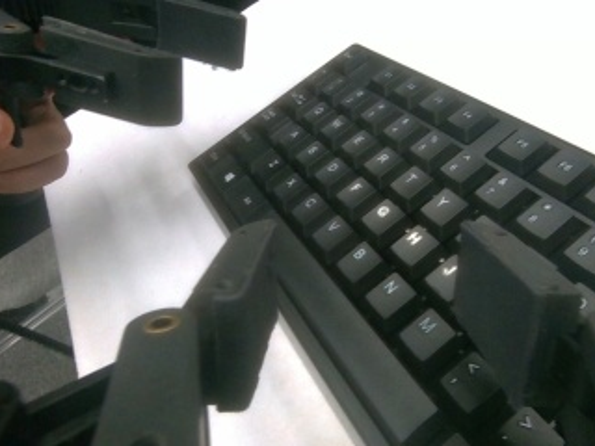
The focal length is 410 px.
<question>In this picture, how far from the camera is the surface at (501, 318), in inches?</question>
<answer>3.0 inches</answer>
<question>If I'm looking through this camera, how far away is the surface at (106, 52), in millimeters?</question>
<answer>105 millimeters</answer>
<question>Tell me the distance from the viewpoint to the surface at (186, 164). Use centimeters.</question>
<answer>26.6 centimeters</answer>
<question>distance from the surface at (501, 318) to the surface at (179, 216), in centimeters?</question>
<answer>19.5 centimeters</answer>
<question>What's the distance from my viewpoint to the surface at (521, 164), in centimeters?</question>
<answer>14.6 centimeters</answer>
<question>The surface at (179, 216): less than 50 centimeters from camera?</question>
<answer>yes</answer>
